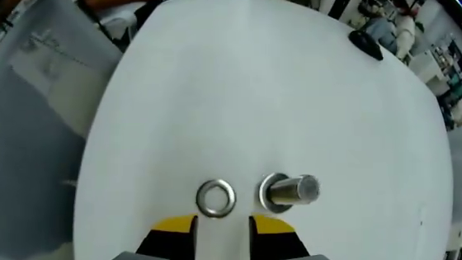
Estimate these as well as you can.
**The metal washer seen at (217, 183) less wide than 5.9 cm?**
Yes.

